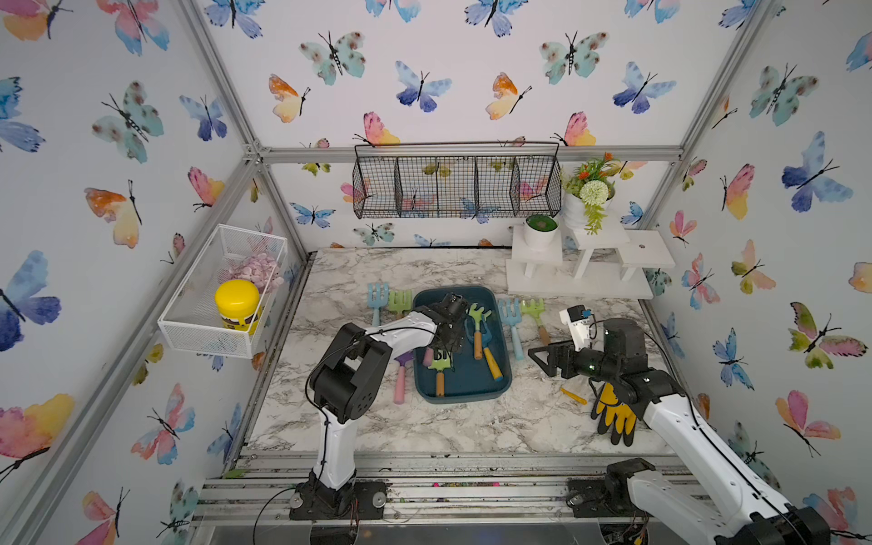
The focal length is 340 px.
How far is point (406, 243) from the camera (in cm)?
126.8
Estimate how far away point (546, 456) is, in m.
0.84
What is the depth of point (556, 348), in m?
0.69
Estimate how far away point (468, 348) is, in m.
0.99
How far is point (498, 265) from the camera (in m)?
1.21
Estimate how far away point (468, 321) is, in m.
1.04
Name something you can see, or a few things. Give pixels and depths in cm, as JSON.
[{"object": "teal rake yellow handle", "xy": [497, 371], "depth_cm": 92.7}, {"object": "purple fork pink handle", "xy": [400, 384], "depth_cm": 91.3}, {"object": "small white pot", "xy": [540, 230], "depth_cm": 96.5}, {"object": "yellow glove cuff strip", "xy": [582, 400], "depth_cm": 88.5}, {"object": "yellow black work glove", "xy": [609, 413], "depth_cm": 86.1}, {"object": "white tiered plant stand", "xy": [606, 263], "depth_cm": 122.4}]
